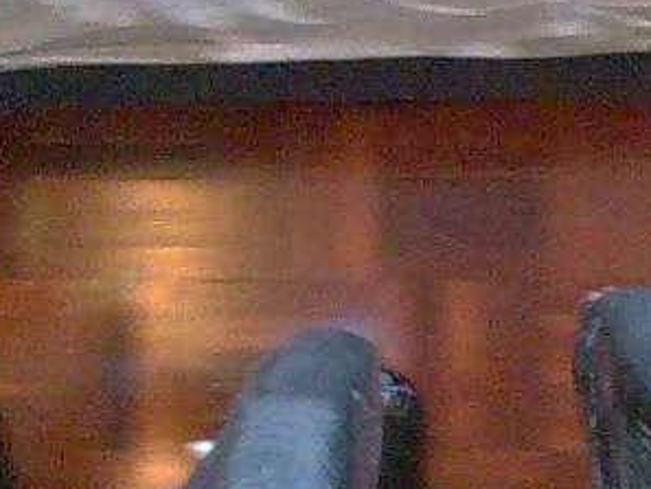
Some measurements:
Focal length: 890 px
<question>Estimate how far from the lens point x=305, y=14 is. (Unit: millimetres) Answer in a sentence.</question>
<answer>The range from the camera to point x=305, y=14 is 421 millimetres.</answer>
<question>Which has the larger depth value, point x=351, y=444 or point x=126, y=336? Answer in a sentence.</question>
<answer>Ranking point x=351, y=444 and point x=126, y=336 by depth, the farther comes out as point x=126, y=336.</answer>
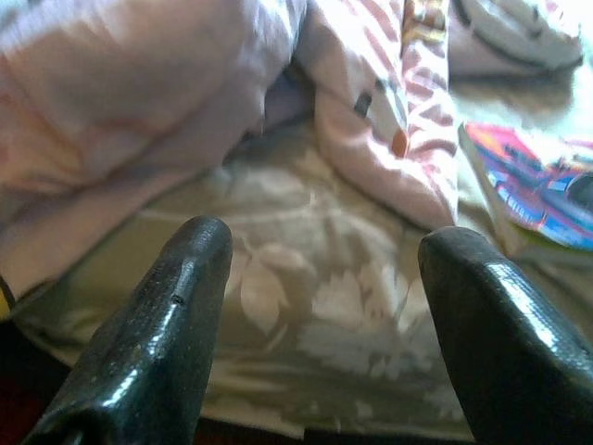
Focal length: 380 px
<question>Estimate how far from the lens point x=445, y=127 is. (Unit: millimetres) Answer in a sentence.</question>
<answer>The range from the camera to point x=445, y=127 is 315 millimetres.</answer>
<question>Which has the larger depth value, point x=214, y=260 or point x=326, y=74? Answer in a sentence.</question>
<answer>Ranking point x=214, y=260 and point x=326, y=74 by depth, the farther comes out as point x=326, y=74.</answer>
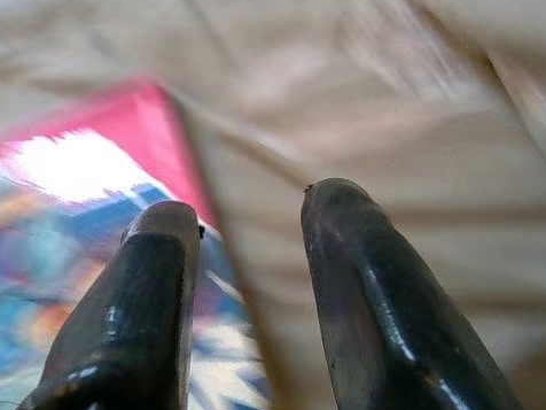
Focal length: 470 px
<question>Estimate how far from the lens point x=314, y=167 is. (Unit: millimetres) Answer in a sentence.</question>
<answer>The range from the camera to point x=314, y=167 is 175 millimetres.</answer>
<question>Which has the larger depth value, point x=160, y=211 or point x=358, y=9? Answer in a sentence.</question>
<answer>Ranking point x=160, y=211 and point x=358, y=9 by depth, the farther comes out as point x=358, y=9.</answer>
